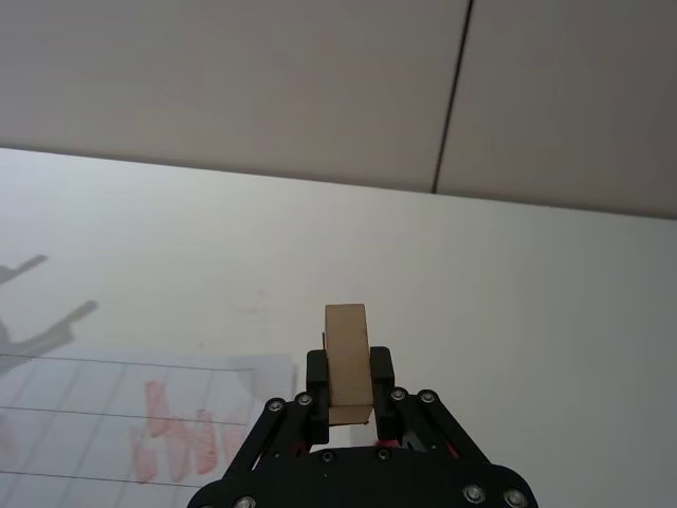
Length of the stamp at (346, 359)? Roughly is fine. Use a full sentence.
At its longest, the stamp at (346, 359) measures roughly 5 centimetres.
